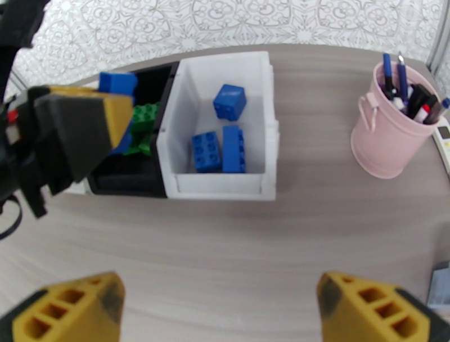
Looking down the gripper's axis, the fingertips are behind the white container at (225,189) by 15 cm.
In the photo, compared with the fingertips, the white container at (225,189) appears higher.
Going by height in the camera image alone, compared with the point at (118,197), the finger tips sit lower.
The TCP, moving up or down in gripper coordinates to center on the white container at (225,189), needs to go 4 cm down.
